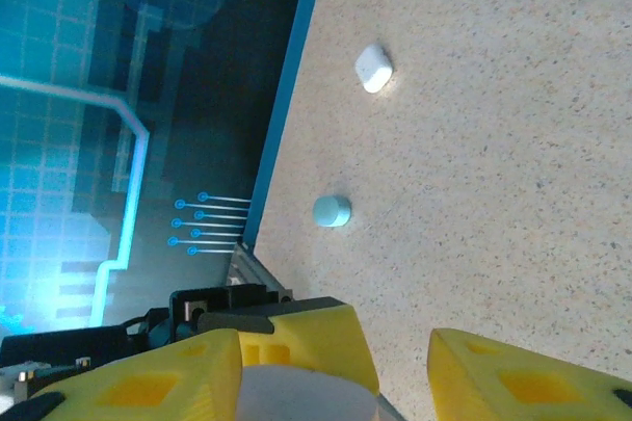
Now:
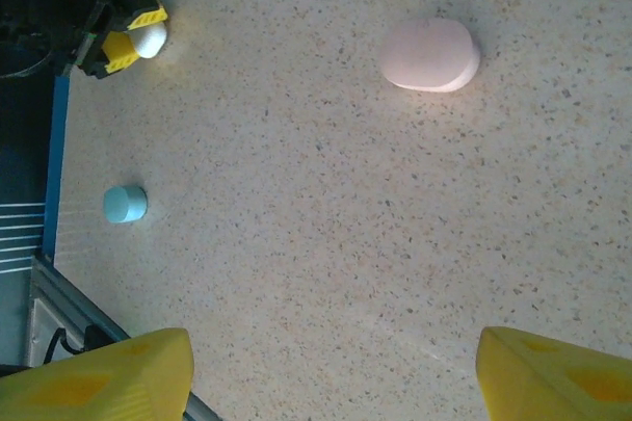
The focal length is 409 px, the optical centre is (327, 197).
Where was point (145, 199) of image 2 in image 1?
[349, 209]
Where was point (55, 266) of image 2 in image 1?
[254, 254]
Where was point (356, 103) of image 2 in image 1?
[586, 148]
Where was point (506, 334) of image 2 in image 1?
on the gripper
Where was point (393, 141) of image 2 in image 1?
[627, 188]
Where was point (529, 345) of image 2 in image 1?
on the gripper
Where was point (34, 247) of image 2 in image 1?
[238, 235]
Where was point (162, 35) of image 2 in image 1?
[388, 72]
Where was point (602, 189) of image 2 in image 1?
out of view
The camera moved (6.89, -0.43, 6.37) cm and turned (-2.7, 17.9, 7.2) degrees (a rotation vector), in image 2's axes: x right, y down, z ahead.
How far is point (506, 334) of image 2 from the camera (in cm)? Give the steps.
Same point in image 1: it moves with the camera, so can't triangulate
Depth ≈ 8.3 cm
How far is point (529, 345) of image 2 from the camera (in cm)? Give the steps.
Same point in image 1: it moves with the camera, so can't triangulate
Depth ≈ 7.9 cm
